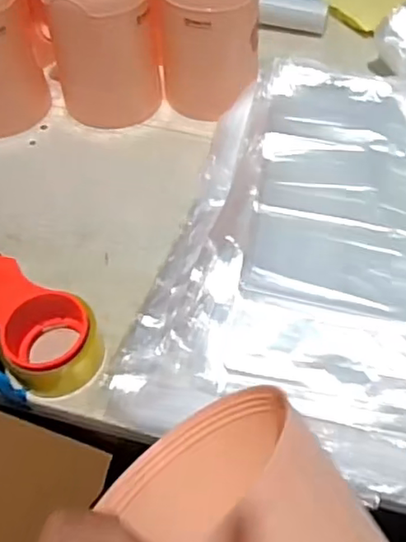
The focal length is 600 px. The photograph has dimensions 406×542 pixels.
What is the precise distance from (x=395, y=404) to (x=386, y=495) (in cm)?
7.9

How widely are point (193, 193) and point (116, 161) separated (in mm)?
119

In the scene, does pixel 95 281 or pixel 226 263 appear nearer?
pixel 226 263

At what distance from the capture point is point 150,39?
76.8 cm

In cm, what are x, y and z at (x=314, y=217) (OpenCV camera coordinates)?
(12.3, -6.1, 64.5)

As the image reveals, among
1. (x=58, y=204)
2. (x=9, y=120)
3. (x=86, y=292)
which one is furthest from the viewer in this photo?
(x=9, y=120)

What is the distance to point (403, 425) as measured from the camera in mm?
545

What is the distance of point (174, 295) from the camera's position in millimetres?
646

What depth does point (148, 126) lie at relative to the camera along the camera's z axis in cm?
82.6

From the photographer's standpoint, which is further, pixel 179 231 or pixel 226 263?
pixel 179 231

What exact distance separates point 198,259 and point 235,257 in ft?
0.169

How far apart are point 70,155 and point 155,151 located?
0.110m

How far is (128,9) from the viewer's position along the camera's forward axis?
0.711 m

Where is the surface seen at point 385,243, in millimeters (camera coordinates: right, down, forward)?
(196, -31, 623)

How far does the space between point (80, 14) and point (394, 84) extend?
421 mm

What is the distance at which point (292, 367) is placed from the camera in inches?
22.46

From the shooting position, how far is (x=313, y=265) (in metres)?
0.607

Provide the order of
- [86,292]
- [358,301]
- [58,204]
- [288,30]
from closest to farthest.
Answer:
1. [358,301]
2. [86,292]
3. [58,204]
4. [288,30]

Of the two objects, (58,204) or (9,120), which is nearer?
(58,204)

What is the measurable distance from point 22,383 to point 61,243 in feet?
0.587

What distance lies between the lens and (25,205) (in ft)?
2.455

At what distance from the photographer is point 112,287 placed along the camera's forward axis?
685 mm

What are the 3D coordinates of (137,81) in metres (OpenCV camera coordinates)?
(-0.090, -0.272, 0.844)
